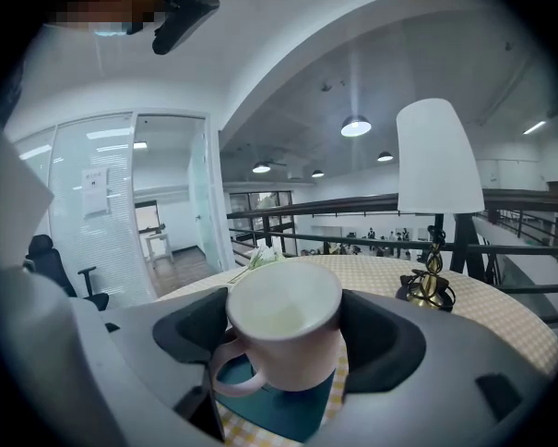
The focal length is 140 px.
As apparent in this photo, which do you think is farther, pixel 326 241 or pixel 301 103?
pixel 301 103

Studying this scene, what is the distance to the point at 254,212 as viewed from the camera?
53.69 inches

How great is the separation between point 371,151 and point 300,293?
5201mm

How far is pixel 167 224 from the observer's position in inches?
137.61

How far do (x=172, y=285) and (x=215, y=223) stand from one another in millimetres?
1438

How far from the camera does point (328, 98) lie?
2.21m

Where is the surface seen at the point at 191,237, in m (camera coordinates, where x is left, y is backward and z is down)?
(2.758, -3.980, 0.443)

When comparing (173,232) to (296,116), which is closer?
(296,116)

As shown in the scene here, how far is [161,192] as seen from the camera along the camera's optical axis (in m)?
3.29

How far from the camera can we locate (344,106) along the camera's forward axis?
2.42 meters

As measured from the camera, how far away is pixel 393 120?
250.2 centimetres

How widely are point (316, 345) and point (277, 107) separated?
141.46 inches

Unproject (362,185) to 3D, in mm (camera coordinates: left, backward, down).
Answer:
(-2876, -4244, -1329)

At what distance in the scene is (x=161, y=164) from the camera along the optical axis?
3.12 m

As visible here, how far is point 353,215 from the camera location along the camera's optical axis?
477.2cm

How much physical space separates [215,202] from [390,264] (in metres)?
1.74

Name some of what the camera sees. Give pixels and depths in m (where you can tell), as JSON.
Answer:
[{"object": "cup", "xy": [284, 313], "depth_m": 0.075}, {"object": "tray", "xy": [274, 410]}]

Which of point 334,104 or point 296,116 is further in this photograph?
point 296,116
